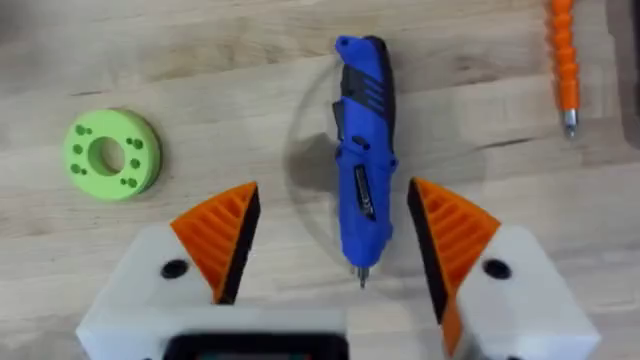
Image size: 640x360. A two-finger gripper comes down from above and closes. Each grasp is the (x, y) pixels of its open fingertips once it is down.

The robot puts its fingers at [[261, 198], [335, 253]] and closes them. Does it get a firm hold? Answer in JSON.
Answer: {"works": false, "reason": "finger_hits_object"}

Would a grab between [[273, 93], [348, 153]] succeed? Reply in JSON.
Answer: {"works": false, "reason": "finger_hits_object"}

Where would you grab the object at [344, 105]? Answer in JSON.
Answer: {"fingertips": [[324, 156], [407, 152]]}

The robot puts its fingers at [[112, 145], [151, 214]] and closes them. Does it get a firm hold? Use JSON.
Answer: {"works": true}

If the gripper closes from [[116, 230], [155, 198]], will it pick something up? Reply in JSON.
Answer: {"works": false, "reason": "misses"}

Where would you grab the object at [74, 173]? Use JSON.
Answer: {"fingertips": [[60, 153], [119, 152]]}

